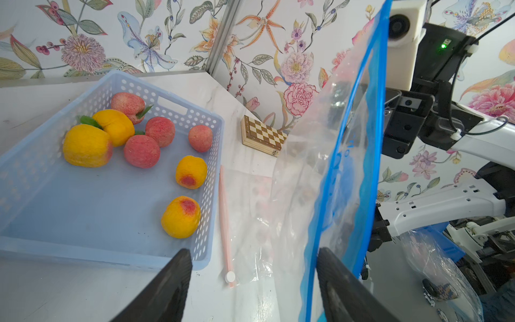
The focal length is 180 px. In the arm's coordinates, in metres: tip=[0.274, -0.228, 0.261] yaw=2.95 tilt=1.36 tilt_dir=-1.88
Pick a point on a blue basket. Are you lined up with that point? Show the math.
Blue basket: pixel (111, 256)
Going straight down, the gripper lands: below the picture
Error right in the picture ≈ -0.086 m
Error up in the picture ≈ 0.042 m
Picture right, in the arm's axes = (cos(yaw), sin(yaw)) = (cos(2.95), sin(2.95)) = (-0.982, 0.190)
Picture up, in the arm's axes = (-sin(yaw), cos(yaw)) = (-0.190, -0.982)
Move = error right * picture right + error up * picture up = -0.086 * (-0.982, 0.190) + 0.042 * (-0.190, -0.982) = (0.076, -0.058) m
Target = tip + move = (0.274, -0.228) + (0.076, -0.058) = (0.350, -0.286) m
Length of the move = sqrt(0.076^2 + (-0.058)^2) = 0.096 m
Lined up (within 0.02 m)? 0.096 >= 0.02, so no
